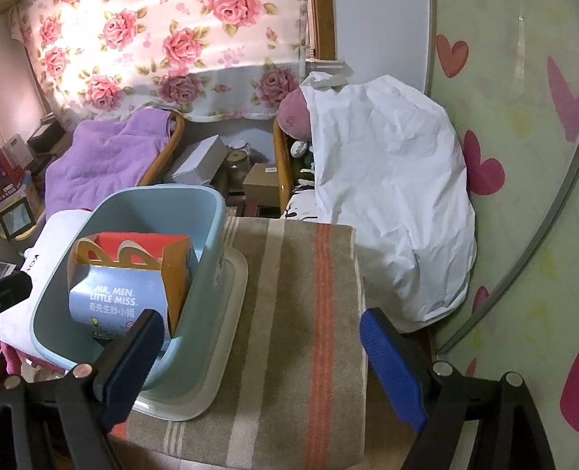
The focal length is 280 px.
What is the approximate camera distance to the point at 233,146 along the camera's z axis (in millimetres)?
1118

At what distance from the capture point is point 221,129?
113.1 cm

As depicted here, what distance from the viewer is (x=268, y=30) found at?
817mm

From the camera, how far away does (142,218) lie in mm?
491

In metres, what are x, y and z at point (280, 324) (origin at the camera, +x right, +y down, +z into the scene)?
(-0.013, 0.144, 0.434)

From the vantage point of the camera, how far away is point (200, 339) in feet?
1.162

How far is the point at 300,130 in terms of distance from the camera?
2.607 ft

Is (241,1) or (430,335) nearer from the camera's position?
(241,1)

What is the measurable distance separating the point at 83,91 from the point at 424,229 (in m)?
1.488

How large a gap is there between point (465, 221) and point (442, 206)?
8.0 centimetres

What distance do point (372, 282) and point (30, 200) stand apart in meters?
1.350

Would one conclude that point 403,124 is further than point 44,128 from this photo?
No

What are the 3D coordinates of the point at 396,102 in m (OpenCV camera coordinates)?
(0.331, -0.394, 0.735)

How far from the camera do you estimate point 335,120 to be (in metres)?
0.717

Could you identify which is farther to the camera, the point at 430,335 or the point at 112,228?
the point at 430,335

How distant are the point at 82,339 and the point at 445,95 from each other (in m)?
1.227

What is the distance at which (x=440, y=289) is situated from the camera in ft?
2.317

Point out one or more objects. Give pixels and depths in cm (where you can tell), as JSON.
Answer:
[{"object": "light blue plastic bin", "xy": [204, 236]}, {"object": "striped brown cloth", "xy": [291, 328], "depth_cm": 42.9}, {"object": "white bag", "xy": [387, 200], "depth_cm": 71.9}]
